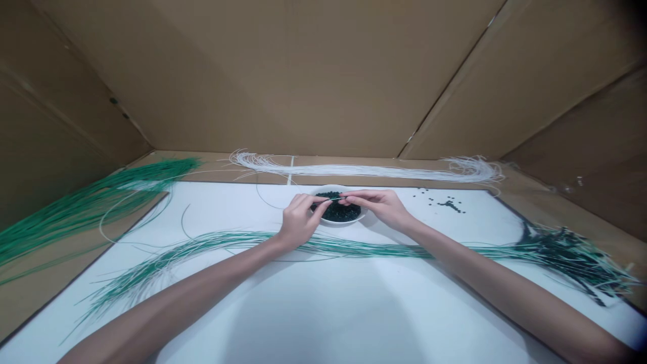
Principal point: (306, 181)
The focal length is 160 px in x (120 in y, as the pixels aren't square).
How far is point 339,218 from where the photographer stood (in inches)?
11.86

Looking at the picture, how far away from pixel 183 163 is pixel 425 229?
0.58 meters

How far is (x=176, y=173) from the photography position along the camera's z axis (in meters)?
0.41

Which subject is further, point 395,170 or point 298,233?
point 395,170

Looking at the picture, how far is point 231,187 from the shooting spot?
0.39 meters

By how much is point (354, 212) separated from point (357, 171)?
187 millimetres

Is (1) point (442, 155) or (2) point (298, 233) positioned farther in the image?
(1) point (442, 155)

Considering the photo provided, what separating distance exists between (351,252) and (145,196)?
1.468 feet

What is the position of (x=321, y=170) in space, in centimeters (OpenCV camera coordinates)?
(4.1, -4.2, 45.0)

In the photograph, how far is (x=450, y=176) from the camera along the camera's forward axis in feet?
1.45

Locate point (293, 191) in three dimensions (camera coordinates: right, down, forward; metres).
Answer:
(-0.032, 0.031, 0.382)

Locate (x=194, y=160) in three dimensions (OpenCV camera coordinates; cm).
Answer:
(-32.6, -8.2, 46.3)

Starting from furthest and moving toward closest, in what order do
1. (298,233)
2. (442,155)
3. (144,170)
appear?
(442,155) > (144,170) > (298,233)

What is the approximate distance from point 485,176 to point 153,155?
97.5 cm

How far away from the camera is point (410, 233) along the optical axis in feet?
0.77

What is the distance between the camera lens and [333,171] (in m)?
0.45

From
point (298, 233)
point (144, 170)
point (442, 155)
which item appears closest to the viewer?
point (298, 233)

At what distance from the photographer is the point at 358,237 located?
0.29m

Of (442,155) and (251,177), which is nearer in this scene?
(251,177)

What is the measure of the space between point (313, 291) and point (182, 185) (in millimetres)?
397

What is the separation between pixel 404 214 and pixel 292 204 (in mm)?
169

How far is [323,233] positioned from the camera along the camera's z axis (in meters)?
0.29

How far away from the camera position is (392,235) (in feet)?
0.97
